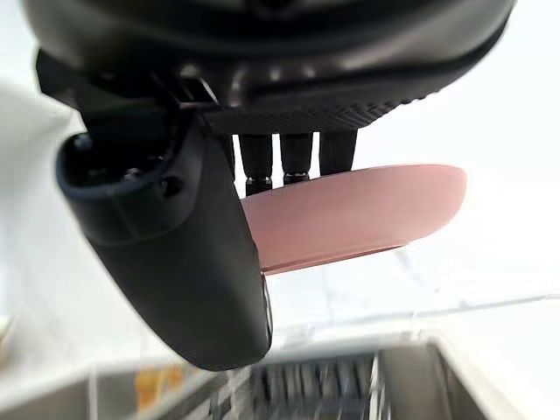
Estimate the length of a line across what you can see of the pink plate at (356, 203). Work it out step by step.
Real span ~ 3.2 cm
Edge pixels: (350, 172), (368, 254)
Span in the image = sqrt((368 - 350)**2 + (254 - 172)**2) = 84 px
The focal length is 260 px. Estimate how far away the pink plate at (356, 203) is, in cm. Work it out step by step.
Distance from the camera = focal length * real span / span in the image = 260 * 3.2 / 84 = 9.9 cm
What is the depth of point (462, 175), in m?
0.10
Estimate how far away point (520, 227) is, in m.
0.44
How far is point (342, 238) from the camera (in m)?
0.09
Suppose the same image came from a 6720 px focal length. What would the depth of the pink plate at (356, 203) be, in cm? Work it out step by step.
Distance from the camera = focal length * real span / span in the image = 6720 * 3.2 / 84 = 256.0 cm
